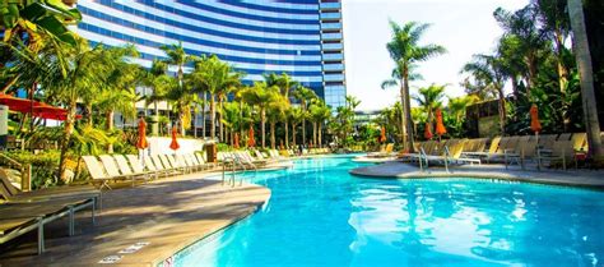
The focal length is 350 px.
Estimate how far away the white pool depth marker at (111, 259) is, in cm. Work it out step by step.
Edges: (98, 261), (121, 259)
True span across the line of sight ~ 22.2 cm
Span in pixels = sqrt((121 - 98)**2 + (261 - 259)**2) = 23 px
Distance from the camera = focal length * true span / span in pixels = 350 * 22.2 / 23 = 337.8 cm
